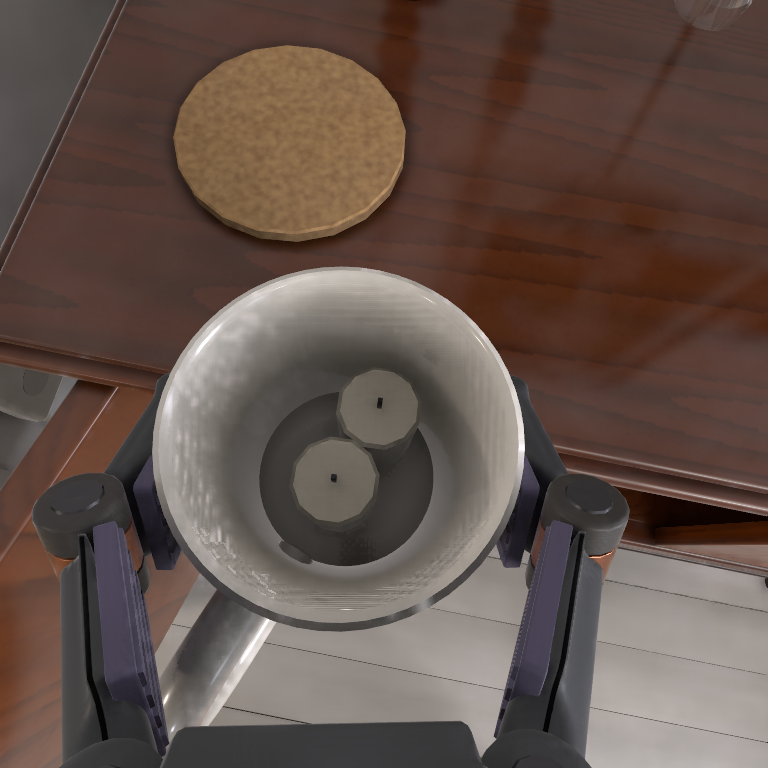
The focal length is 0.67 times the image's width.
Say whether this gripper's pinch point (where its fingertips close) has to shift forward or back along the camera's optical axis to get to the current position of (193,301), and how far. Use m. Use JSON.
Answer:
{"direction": "forward", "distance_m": 0.096}

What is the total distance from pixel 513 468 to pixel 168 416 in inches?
2.65

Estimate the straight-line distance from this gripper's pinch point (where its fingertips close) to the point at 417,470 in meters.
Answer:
0.036

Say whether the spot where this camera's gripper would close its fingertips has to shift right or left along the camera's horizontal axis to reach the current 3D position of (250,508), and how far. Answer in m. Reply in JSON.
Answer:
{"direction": "left", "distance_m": 0.026}

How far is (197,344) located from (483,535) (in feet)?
0.220

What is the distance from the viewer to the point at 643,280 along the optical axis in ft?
0.812

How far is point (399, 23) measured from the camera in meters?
0.286

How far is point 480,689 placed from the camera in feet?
2.949

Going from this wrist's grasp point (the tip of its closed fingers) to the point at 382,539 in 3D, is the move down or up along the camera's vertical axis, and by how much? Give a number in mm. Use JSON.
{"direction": "down", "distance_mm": 34}

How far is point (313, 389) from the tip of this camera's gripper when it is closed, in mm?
30

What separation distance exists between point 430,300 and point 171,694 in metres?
0.089

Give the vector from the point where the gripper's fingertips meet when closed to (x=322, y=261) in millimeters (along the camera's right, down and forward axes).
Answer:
(-18, -68, 105)

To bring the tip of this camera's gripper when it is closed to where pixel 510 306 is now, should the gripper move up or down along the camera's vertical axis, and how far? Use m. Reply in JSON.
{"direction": "up", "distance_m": 0.047}

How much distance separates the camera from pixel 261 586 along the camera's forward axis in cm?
9.9

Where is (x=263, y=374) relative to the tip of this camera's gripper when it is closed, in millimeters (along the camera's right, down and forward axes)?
(-21, -14, 0)

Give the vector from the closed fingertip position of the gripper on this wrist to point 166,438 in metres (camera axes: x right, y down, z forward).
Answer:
(-0.031, -0.002, -0.035)

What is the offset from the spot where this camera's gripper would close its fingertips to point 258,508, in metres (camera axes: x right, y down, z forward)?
(-0.026, 0.023, 0.014)

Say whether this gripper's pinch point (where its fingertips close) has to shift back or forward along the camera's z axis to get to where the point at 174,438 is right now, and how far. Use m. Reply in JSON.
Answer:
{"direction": "back", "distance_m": 0.033}

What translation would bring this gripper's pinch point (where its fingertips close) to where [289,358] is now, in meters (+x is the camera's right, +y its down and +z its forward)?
(-0.015, -0.019, 0.002)

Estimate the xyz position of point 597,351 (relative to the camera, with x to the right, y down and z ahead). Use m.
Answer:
(0.095, -0.014, 0.235)
